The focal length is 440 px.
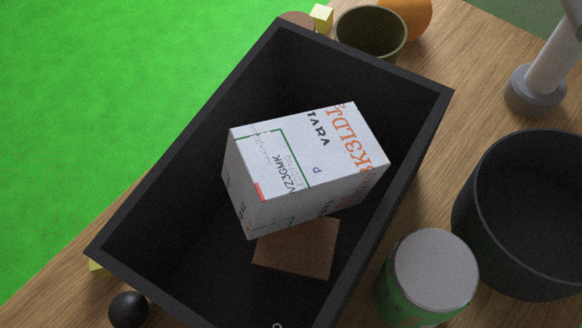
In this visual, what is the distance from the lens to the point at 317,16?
0.657m

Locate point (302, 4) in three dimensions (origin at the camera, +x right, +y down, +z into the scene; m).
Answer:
(0.047, -0.657, 1.797)

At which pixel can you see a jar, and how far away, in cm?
(425, 279), 37.4 cm

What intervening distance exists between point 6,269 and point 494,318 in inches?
55.18

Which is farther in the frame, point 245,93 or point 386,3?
point 386,3

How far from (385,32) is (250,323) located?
1.303 feet

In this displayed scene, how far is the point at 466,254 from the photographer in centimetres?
38.2

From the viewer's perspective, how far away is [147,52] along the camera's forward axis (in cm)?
171.8

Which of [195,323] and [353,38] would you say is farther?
[353,38]

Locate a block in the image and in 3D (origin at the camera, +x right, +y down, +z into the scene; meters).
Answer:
(322, 17), at (0.047, -0.219, 0.655)

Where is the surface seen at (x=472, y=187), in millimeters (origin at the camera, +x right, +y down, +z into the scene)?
(187, 24, 449)

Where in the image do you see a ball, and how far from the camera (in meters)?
[128, 310], 0.460 meters

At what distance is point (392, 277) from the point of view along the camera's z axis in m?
0.387

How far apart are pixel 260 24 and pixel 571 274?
150.5 centimetres

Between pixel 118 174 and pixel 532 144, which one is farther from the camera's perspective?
pixel 118 174

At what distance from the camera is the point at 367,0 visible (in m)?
0.708

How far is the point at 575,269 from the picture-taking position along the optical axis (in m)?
0.492

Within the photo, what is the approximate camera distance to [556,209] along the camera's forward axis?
52.5cm

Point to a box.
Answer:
[300,167]

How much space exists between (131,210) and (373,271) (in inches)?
11.03

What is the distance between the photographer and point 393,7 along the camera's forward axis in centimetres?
60.6
